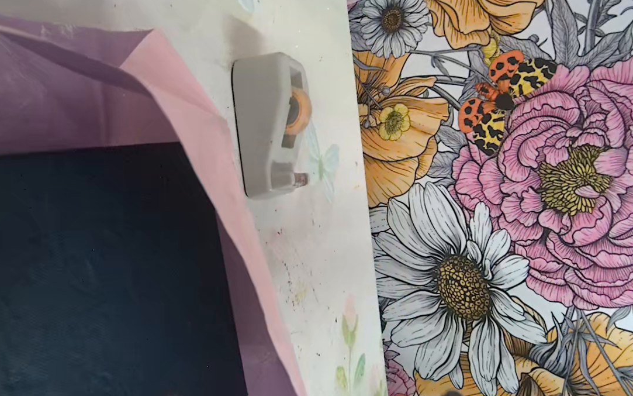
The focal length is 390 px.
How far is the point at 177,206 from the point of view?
181mm

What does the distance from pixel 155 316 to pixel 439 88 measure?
2.022 feet

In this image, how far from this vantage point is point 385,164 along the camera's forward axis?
716 millimetres

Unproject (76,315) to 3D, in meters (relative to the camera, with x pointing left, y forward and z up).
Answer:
(0.082, 0.135, -0.038)

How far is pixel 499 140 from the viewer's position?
633 mm

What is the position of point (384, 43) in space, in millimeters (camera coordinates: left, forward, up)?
(-122, 707, 260)

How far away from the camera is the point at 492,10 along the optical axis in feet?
2.059

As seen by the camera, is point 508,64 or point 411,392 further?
point 411,392

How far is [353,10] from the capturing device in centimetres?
72.8

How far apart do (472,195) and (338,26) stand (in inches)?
13.19

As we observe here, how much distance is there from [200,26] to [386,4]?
1.571ft

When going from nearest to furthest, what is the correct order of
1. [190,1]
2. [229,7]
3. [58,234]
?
[58,234]
[190,1]
[229,7]

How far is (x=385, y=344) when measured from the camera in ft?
2.396

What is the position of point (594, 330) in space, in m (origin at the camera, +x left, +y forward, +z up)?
(-0.413, 0.590, -0.184)

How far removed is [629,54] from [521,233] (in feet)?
0.912

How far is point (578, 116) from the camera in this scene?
58.5 cm

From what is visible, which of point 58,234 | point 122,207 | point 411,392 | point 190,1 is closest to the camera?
point 58,234

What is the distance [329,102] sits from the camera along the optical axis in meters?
0.546

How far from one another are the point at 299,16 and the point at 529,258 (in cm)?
48.4

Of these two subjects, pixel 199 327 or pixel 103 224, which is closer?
pixel 103 224

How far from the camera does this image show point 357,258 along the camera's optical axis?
587 mm

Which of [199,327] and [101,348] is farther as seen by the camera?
[199,327]

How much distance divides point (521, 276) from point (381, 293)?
9.26 inches
